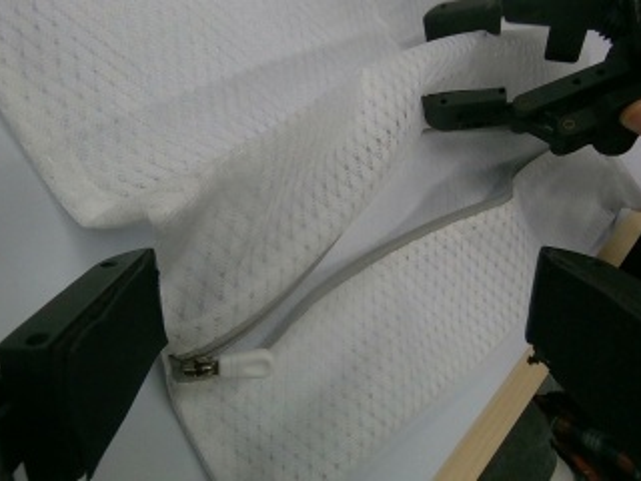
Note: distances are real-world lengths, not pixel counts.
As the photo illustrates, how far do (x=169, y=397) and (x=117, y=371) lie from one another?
9.6 cm

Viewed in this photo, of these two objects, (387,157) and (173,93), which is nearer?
(173,93)

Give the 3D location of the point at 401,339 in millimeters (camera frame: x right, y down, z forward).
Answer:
(41, 50, 221)

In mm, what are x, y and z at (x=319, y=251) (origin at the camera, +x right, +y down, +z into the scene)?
(-1, 5, 194)

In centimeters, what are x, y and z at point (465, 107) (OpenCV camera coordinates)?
(7.4, -6.8, 22.5)

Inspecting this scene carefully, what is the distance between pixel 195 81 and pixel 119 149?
0.147 feet

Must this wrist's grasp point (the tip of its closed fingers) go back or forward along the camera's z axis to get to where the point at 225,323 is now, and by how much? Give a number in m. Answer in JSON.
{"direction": "forward", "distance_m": 0.055}

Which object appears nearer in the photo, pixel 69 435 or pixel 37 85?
pixel 69 435

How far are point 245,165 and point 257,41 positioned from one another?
6.5 centimetres

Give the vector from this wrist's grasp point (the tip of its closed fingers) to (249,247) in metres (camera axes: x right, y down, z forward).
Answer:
(-0.034, -0.005, 0.063)

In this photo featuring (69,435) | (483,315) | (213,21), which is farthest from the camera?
(483,315)

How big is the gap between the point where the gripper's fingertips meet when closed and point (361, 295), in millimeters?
100

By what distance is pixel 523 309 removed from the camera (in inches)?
10.85

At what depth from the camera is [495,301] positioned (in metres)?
0.262

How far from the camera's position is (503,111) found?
0.227 meters

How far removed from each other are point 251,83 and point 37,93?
0.280ft

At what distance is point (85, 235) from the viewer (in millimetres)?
153

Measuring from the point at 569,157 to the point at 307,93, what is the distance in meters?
0.203

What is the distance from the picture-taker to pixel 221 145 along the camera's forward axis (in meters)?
0.183

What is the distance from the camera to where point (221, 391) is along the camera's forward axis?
172 millimetres

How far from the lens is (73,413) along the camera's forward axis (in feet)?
0.199

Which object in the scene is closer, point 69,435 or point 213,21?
point 69,435

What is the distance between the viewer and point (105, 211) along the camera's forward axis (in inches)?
6.18

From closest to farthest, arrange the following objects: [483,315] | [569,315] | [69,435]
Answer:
[69,435] < [569,315] < [483,315]

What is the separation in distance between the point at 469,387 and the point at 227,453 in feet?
0.472

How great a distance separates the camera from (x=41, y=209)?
0.479 ft

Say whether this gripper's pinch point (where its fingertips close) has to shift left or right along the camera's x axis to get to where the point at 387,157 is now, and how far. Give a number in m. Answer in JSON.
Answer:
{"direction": "right", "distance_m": 0.029}
